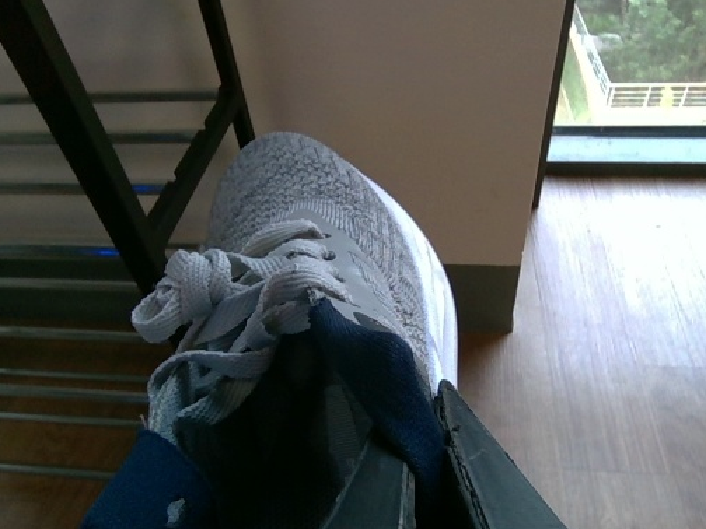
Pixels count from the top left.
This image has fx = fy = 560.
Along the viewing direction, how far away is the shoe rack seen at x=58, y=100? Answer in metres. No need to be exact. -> It's 0.32 metres away.
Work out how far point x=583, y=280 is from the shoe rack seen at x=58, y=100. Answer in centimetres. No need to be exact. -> Around 68 centimetres.
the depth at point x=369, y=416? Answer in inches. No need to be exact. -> 3 inches, roughly.
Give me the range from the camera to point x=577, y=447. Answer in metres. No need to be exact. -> Roughly 0.61 metres from the viewpoint.
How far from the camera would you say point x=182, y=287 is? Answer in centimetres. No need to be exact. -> Around 13 centimetres.
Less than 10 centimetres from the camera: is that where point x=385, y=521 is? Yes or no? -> Yes
